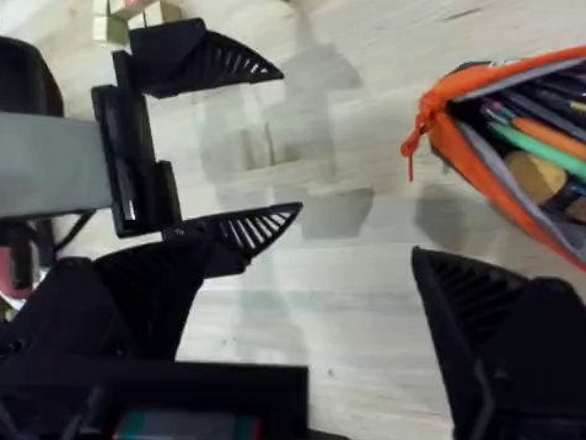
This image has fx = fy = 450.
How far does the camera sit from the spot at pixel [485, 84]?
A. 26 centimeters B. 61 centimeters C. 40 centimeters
A
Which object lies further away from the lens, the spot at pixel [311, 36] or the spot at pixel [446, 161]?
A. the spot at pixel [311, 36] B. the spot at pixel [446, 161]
A
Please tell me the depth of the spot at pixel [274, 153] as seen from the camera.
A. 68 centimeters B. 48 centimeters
B
